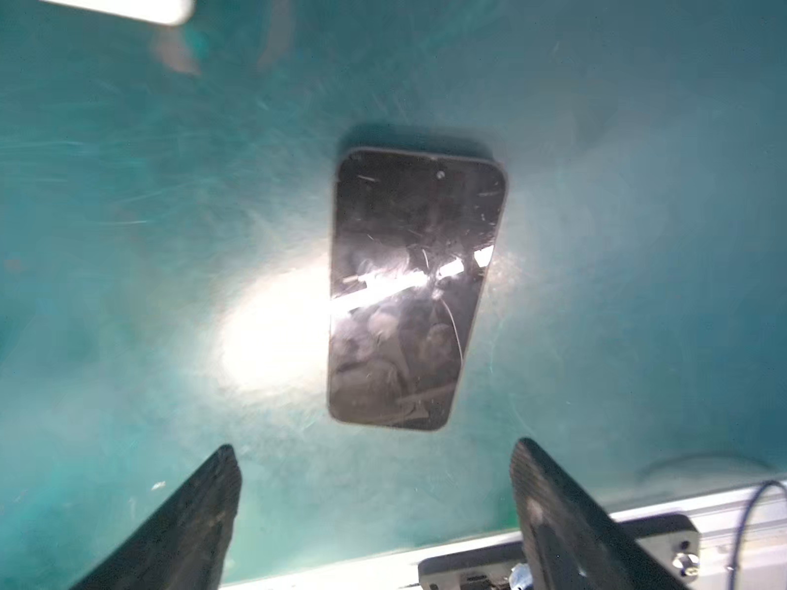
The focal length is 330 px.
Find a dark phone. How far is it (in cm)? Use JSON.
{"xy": [417, 205], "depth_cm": 14.5}
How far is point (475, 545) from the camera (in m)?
0.262
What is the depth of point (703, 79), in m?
0.125
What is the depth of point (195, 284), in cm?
16.6
